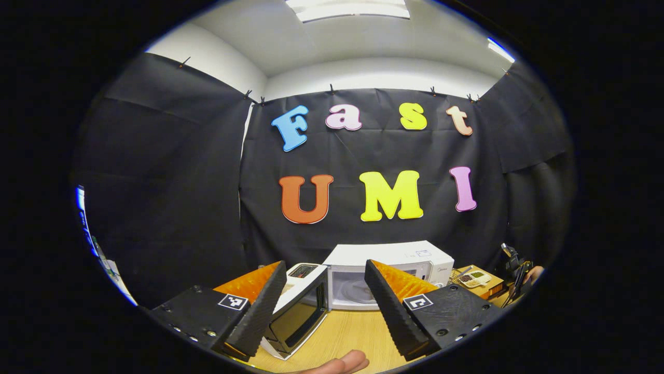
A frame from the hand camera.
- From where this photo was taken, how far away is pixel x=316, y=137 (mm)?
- Maybe 938 mm.
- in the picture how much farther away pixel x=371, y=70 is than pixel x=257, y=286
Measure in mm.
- Roughly 1449 mm.
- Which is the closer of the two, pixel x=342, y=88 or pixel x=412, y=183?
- It's pixel x=412, y=183.
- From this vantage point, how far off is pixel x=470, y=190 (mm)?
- 692 mm or so.
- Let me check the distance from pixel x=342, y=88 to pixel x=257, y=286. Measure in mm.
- The distance is about 1273 mm.
